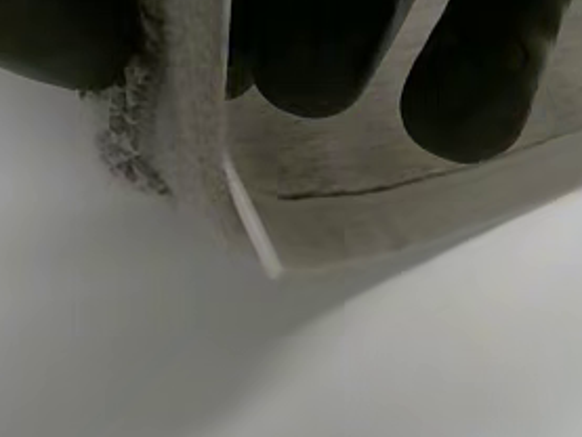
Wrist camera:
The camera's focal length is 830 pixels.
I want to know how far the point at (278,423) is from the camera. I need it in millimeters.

approximately 261 millimeters

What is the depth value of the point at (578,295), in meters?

approximately 0.334 meters

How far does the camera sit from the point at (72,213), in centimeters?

approximately 24.8 centimeters

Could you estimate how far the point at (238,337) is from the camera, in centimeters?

approximately 26.4 centimeters

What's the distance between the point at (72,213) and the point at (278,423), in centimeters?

approximately 9.1 centimeters

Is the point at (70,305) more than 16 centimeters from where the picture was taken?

yes

